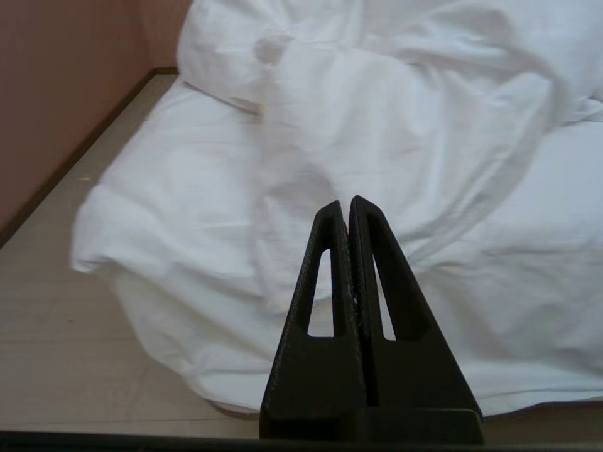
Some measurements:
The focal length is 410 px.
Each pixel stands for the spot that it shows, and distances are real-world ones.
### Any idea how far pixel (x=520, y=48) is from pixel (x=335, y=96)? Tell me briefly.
roughly 16.6 centimetres

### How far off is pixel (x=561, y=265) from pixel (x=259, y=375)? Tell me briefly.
About 34.6 centimetres.

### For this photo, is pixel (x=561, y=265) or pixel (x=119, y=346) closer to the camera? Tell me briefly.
Pixel (x=561, y=265), it seems.

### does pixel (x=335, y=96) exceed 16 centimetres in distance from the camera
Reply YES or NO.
YES

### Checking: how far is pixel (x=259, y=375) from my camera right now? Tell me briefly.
48.2 centimetres or so.

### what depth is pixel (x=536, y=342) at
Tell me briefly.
About 44.1 centimetres.

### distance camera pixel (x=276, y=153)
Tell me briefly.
Maybe 36.1 centimetres.

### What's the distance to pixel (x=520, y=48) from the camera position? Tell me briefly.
Roughly 35.0 centimetres from the viewpoint.

